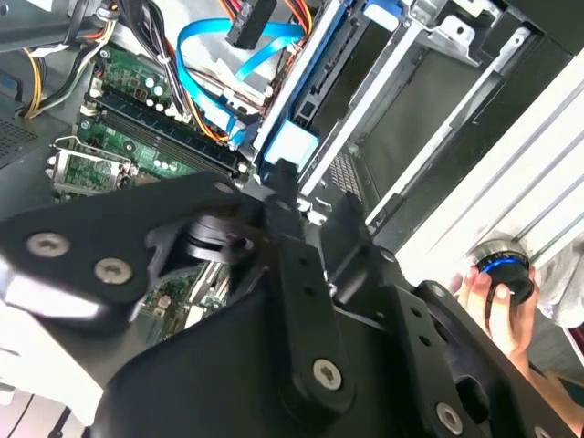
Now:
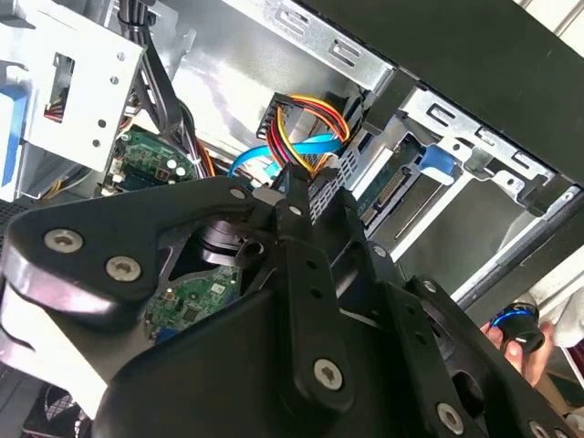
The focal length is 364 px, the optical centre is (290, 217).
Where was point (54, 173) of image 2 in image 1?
[13, 39]
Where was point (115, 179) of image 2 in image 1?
[93, 94]
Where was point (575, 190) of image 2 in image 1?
[525, 32]
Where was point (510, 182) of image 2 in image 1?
[459, 30]
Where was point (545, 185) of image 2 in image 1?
[492, 27]
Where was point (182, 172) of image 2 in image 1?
[160, 92]
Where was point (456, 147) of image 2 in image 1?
out of view
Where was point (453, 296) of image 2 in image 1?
[409, 168]
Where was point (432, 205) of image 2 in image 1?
[382, 64]
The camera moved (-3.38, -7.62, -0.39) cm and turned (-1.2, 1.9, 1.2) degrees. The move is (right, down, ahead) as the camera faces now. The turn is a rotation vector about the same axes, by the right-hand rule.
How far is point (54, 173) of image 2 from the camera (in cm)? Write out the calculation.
Same point in image 1: (13, 39)
Lens distortion: small
With the camera's turn undone = (13, 39) rotated by (1.2, -1.9, -1.2) degrees = (-14, 31)
Shift in y = 31 - 173 = -142 px
Pixels from centre = 31 - 217 = -186 px
Depth = (focal length * move down - pixels from centre * move ahead) / shift = (364 * (-7.62) - (-186) * (-0.39)) / (-142) = (-2773.68 - 72.54) / (-142) = -2846.22 / (-142) = 20.0 cm
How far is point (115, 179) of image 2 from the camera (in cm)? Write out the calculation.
Same point in image 1: (93, 94)
Lens distortion: small
With the camera's turn undone = (93, 94) rotated by (1.2, -1.9, -1.2) degrees = (73, 87)
Shift in y = 87 - 179 = -92 px
Pixels from centre = 87 - 217 = -130 px
Depth = (focal length * move down - pixels from centre * move ahead) / shift = (364 * (-7.62) - (-130) * (-0.39)) / (-92) = (-2773.68 - 50.7) / (-92) = -2824.38 / (-92) = 30.7 cm
